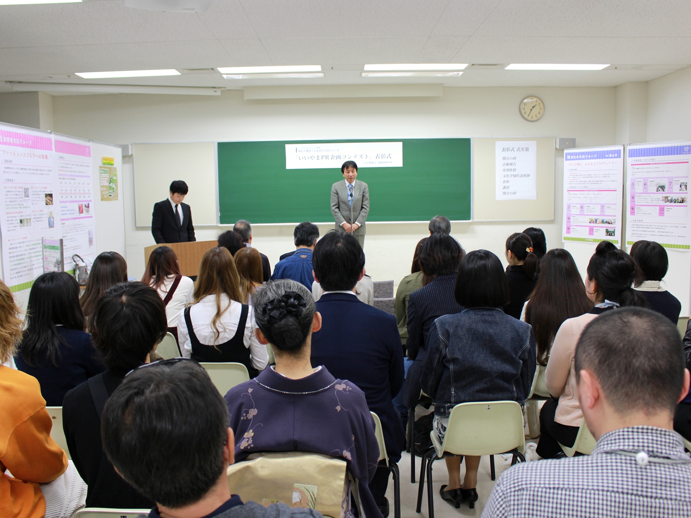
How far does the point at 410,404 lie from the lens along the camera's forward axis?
232 centimetres

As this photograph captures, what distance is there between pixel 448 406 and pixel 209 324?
1226 mm

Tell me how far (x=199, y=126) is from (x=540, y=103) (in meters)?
4.76

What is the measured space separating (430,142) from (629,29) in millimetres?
2727

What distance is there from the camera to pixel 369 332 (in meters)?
1.78

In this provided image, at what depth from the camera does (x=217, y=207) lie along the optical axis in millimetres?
6731

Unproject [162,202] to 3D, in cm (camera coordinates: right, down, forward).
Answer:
(-221, -68, 577)

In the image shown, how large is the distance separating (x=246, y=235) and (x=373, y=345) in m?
3.13

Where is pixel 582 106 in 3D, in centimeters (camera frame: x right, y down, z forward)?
(332, -214, 672)

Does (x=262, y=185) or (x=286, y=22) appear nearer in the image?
(x=286, y=22)

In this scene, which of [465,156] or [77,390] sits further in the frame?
[465,156]

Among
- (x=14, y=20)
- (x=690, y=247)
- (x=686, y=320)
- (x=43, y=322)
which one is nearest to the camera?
(x=43, y=322)

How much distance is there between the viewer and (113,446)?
30.0 inches

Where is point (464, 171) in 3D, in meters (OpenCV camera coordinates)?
(1.67, -1.22, 6.71)

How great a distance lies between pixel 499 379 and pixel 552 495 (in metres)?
1.20

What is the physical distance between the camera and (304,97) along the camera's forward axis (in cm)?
649

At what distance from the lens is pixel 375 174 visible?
667 centimetres

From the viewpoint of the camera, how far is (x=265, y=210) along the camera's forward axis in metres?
6.75

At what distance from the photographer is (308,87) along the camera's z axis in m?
6.42

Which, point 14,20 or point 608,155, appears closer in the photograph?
point 14,20

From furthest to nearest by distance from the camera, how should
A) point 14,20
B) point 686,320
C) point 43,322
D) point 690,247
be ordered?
point 690,247
point 14,20
point 686,320
point 43,322

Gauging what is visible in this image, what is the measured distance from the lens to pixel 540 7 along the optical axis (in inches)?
151

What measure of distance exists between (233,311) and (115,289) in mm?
982
